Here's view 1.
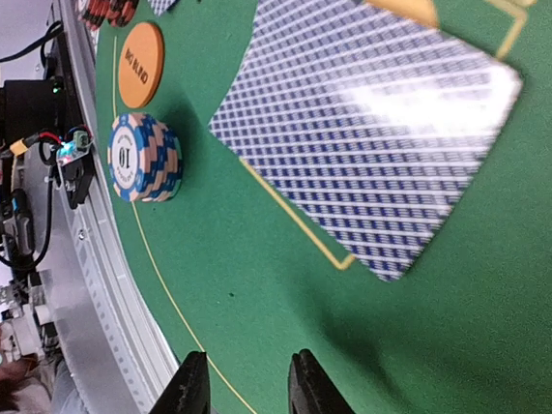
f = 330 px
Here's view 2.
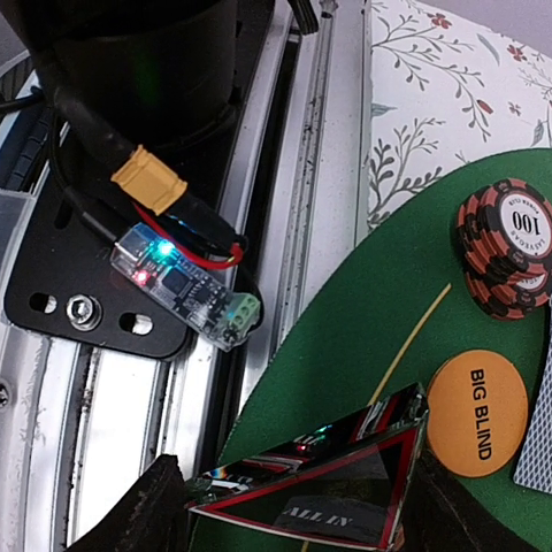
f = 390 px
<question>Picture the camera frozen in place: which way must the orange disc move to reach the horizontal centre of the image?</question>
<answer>left</answer>
